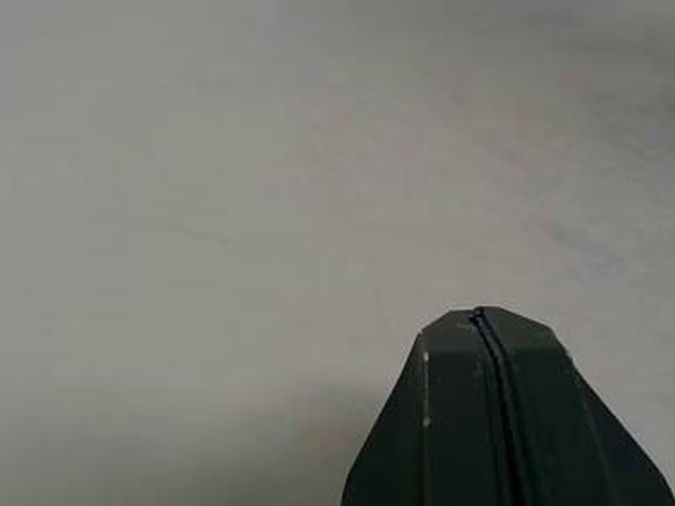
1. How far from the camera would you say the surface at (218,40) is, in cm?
29.8cm
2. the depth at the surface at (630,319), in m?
0.154m
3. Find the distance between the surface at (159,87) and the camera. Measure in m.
0.258m
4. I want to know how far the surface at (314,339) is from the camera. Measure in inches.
5.9in
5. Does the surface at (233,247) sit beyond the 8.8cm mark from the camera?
Yep
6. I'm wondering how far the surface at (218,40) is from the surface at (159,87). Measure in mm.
52mm
